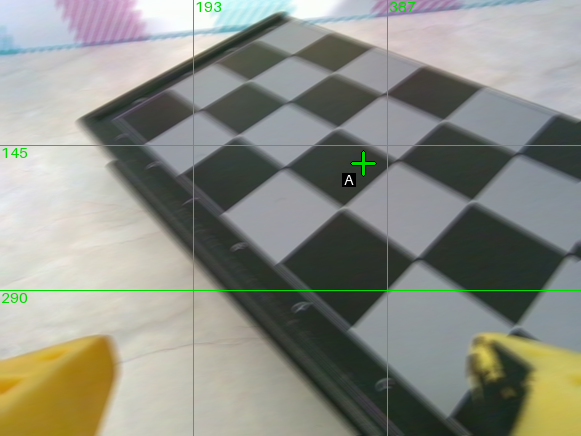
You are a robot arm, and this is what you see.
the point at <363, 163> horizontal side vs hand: Right
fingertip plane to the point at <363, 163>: 105 mm
